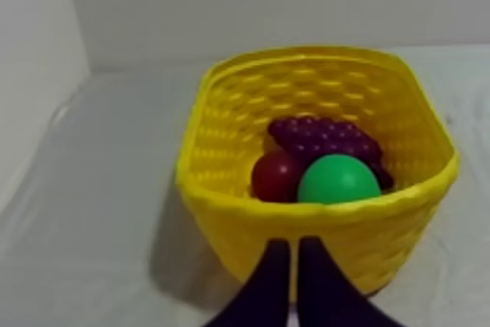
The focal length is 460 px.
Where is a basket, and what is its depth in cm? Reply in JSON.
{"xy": [350, 84], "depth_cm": 43.5}
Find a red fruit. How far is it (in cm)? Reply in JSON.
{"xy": [278, 170], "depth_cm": 39.0}
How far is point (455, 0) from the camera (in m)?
0.628
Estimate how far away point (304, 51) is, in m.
0.442
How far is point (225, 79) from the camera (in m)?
0.420
